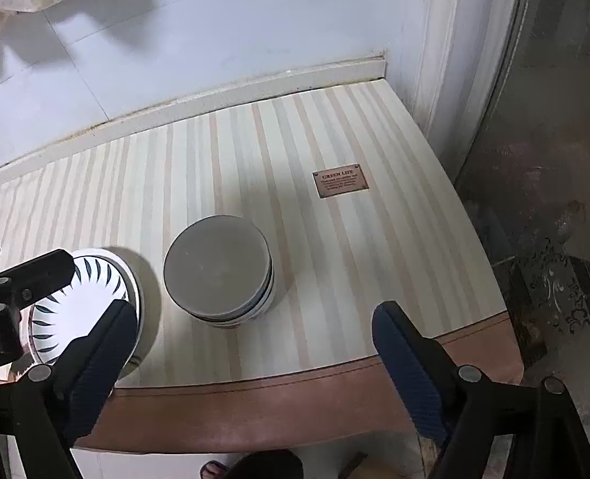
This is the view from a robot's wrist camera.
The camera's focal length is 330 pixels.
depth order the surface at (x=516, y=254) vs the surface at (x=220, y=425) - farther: The surface at (x=516, y=254).
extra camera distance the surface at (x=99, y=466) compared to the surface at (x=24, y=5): 27.6 in.
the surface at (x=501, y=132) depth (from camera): 17.7 in.
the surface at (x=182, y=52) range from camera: 18.6 in.
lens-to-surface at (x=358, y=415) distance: 13.5 in.
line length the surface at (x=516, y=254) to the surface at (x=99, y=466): 58.5 in.
